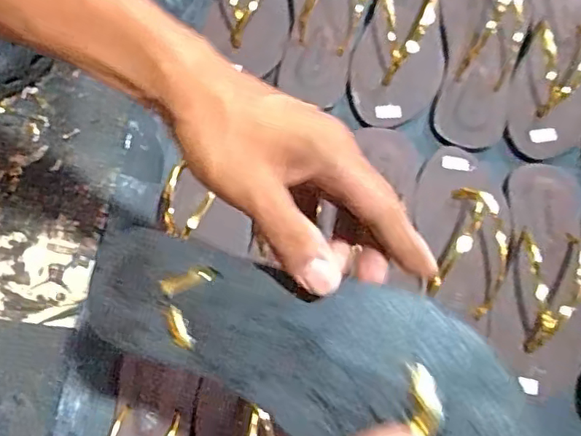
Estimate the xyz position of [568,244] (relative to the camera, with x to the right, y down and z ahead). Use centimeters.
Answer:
(26.4, 2.7, 59.5)

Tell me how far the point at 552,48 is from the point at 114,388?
0.56 metres

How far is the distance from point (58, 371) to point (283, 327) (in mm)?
299

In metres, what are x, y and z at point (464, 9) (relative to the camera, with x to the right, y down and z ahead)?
(0.179, -0.220, 0.643)

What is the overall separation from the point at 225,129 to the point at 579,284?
0.45 m

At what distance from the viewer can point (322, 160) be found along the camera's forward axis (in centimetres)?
27.4

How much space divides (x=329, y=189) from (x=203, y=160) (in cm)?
6.5

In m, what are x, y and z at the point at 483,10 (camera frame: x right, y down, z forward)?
(0.197, -0.217, 0.639)

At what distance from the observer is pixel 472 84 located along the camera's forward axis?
0.63m

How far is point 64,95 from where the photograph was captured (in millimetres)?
578

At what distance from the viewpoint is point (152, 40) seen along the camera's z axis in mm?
267

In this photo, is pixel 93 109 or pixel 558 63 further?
pixel 558 63

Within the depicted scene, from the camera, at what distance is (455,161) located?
1.983 feet

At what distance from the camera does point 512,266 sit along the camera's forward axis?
576 millimetres

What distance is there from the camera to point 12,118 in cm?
56.3

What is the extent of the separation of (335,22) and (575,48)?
0.826 ft

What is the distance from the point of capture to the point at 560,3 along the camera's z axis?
677 millimetres

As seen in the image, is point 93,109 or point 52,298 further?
point 93,109

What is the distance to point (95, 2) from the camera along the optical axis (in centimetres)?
26.3

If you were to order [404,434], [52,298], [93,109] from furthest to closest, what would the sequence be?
[93,109] > [52,298] > [404,434]

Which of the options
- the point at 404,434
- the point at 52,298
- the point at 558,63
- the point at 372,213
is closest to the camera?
the point at 404,434

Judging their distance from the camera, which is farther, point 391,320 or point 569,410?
point 569,410

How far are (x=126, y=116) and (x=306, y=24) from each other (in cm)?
21.8
